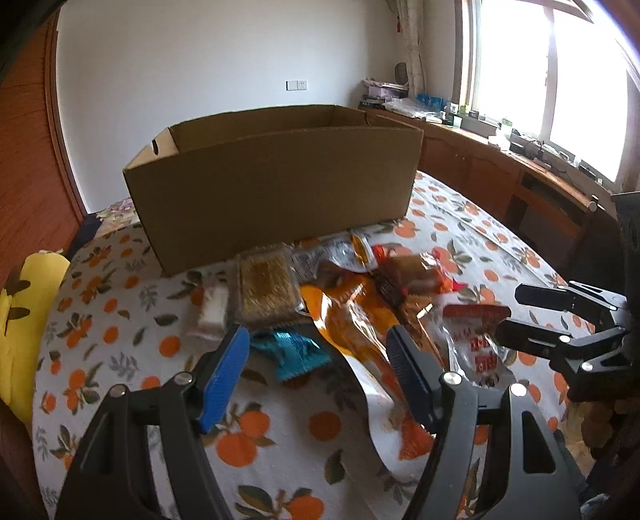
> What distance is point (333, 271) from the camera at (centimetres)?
From the look of it, point (333, 271) is 21.7 cm from the camera.
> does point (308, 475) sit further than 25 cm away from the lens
no
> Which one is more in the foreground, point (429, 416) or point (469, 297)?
The nearer to the camera, of point (429, 416) and point (469, 297), is point (429, 416).
